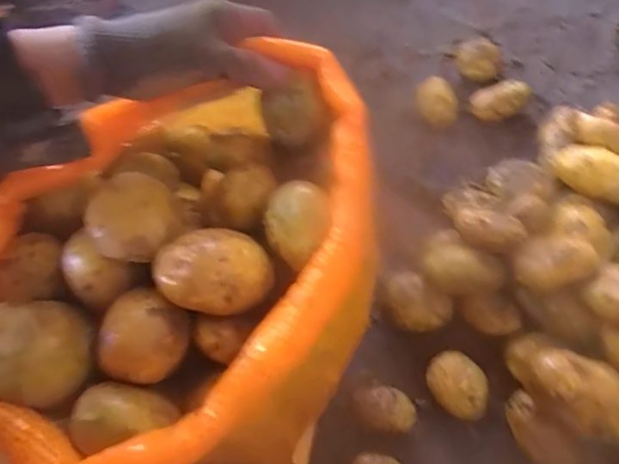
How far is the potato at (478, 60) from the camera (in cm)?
82.0
